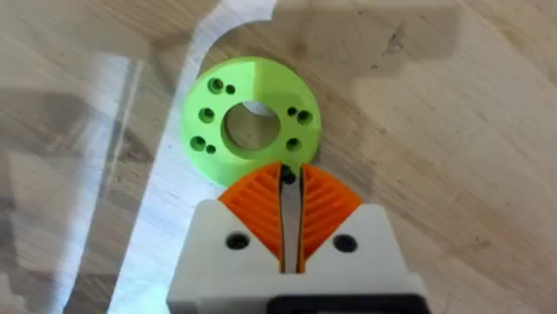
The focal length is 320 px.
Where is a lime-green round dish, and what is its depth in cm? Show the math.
Pixel: (248, 78)
Edges: (180, 130), (317, 108)
Apparent size = sqrt((317 - 180)^2 + (130 - 108)^2) = 139 px
True size ≈ 8.3 cm
Depth = focal length * true size / apparent size = 320 * 8.3 / 139 = 19.1 cm
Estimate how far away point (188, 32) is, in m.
0.199
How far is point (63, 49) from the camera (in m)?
0.199
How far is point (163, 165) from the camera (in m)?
0.226
